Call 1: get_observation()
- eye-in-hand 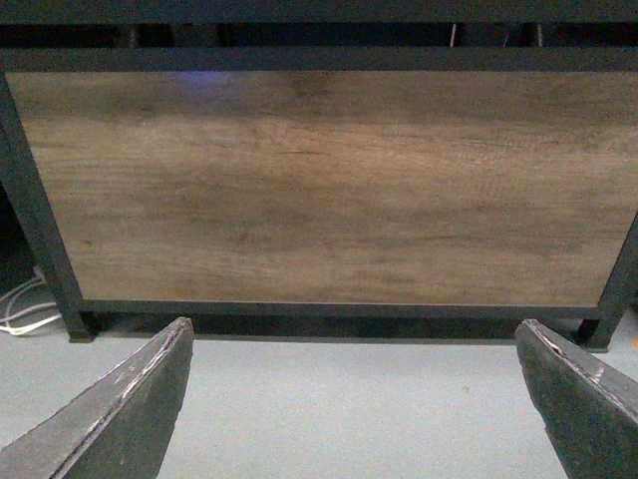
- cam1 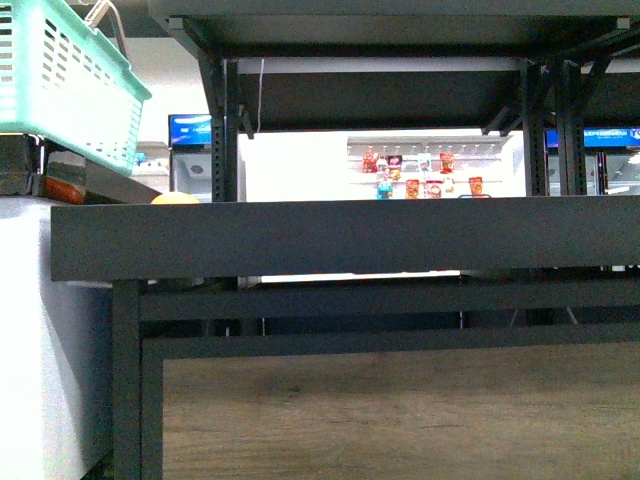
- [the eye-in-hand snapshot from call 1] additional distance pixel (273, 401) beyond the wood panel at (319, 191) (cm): 9.1
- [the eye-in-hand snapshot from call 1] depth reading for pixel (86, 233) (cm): 64.8
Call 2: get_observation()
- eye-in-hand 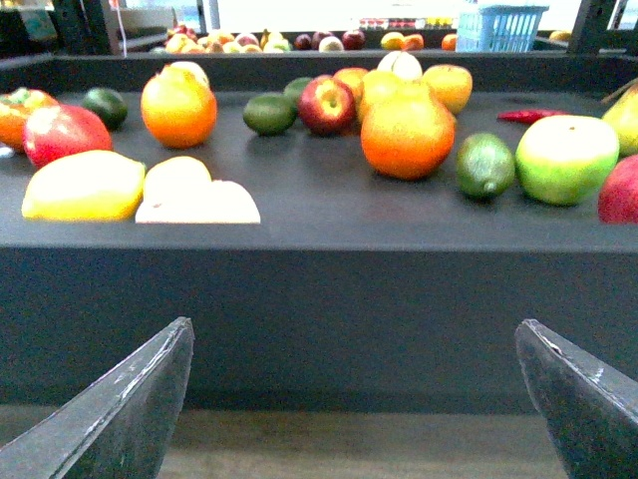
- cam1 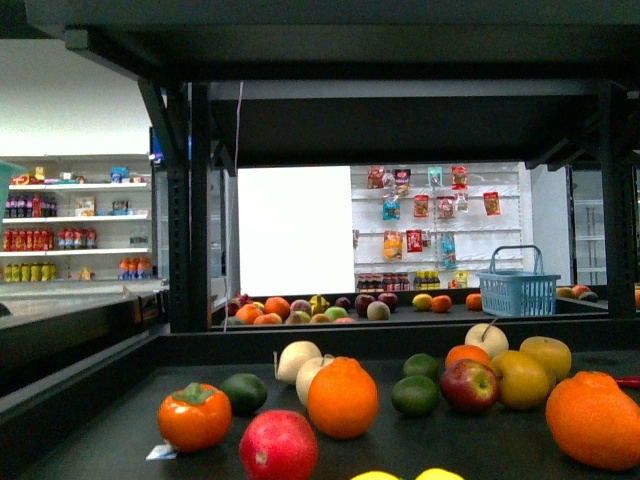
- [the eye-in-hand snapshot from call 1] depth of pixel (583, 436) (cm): 7.7
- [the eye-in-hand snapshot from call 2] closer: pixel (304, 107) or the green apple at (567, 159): green apple at (567, 159)
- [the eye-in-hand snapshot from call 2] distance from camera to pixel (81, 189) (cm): 28.9
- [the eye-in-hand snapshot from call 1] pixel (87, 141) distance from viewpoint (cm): 56.5
